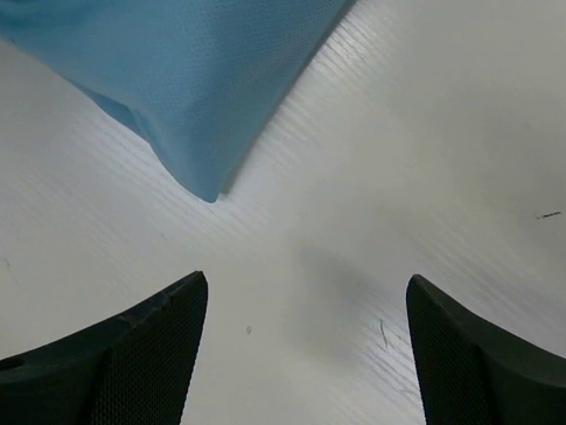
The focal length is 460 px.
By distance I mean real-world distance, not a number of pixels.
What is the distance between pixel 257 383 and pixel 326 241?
0.095 meters

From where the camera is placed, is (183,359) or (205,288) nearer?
(183,359)

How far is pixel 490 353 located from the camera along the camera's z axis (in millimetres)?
80

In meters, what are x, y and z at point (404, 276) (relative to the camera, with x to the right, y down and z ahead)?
(0.059, 0.031, 0.218)

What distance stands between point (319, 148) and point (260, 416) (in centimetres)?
15.7

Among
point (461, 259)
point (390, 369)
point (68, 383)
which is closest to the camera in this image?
point (68, 383)

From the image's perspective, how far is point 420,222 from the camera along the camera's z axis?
21.0cm

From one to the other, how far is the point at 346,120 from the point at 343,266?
7.1 cm

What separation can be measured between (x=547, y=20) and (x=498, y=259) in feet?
0.339

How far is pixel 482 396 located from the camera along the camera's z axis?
0.242ft

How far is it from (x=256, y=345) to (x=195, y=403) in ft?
0.192

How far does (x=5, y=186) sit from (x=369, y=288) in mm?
206

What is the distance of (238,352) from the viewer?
0.254 metres

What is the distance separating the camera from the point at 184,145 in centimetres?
20.5

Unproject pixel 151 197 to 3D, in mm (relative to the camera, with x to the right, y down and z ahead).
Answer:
(-67, -7, 243)

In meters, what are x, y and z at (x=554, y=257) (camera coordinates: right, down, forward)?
(0.124, 0.020, 0.198)

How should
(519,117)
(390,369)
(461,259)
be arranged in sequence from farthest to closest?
1. (390,369)
2. (461,259)
3. (519,117)

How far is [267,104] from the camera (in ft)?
0.679

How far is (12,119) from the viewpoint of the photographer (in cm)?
25.2

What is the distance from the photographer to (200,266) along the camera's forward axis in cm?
24.6

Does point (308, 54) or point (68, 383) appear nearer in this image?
point (68, 383)

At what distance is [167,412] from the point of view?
0.375 feet

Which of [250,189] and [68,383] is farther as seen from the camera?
[250,189]
